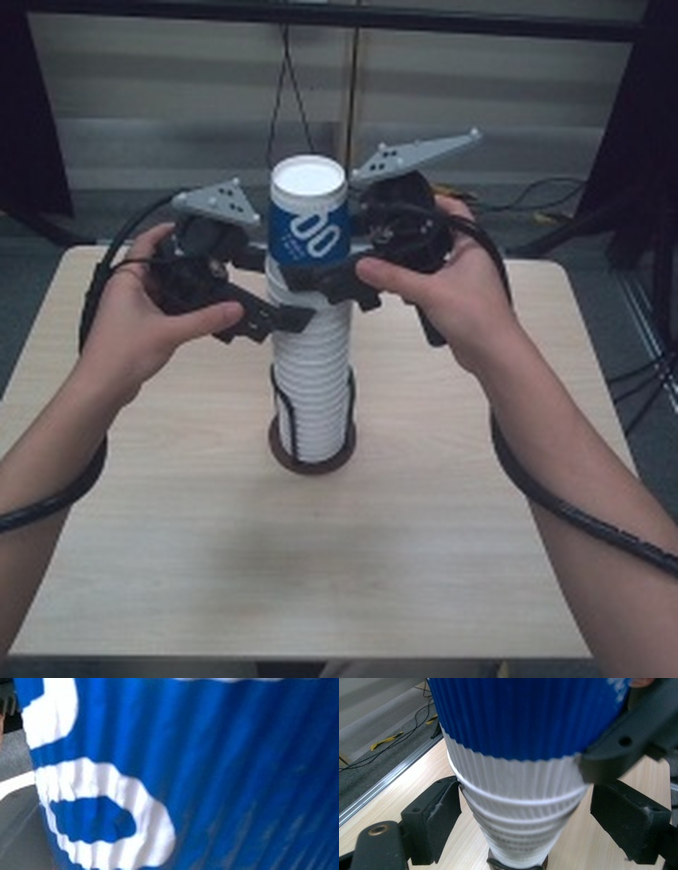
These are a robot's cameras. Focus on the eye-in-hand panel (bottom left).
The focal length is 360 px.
Query: 0.026 m — is the top cup at (205, 787) closer than that to the camera?
Result: No.
Query: Can you tell how much farther the camera is from point (10, 700) than from point (79, 844)? Round it.
Result: About 0.07 m further away.
Query: Give an estimate of the distance between point (10, 700) and the top cup at (205, 787). Round it.
Result: approx 0.11 m
Query: distance point (292, 772) and point (149, 788)
Round it.
Result: 0.02 m or so.
Query: From where this photo was taken, how far away is point (140, 732)? Round it.
Result: 0.05 m, roughly.
